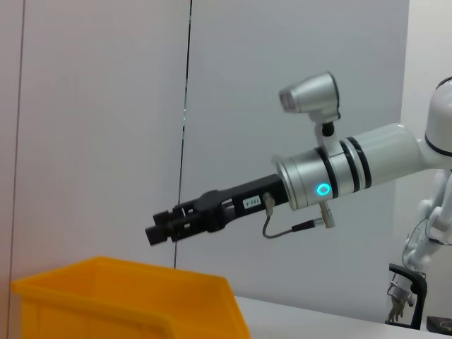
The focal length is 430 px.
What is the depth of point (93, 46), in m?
0.59
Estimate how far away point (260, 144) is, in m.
0.81
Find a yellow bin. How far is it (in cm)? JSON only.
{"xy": [176, 311], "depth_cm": 51.2}
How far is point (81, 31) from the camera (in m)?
0.57
